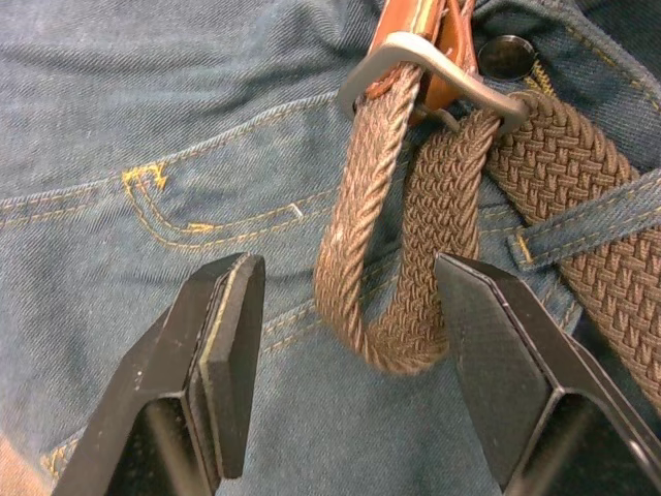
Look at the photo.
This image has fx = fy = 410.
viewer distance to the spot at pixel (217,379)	0.060 meters
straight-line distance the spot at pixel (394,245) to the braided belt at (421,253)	0.022 meters
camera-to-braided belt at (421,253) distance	0.108 meters
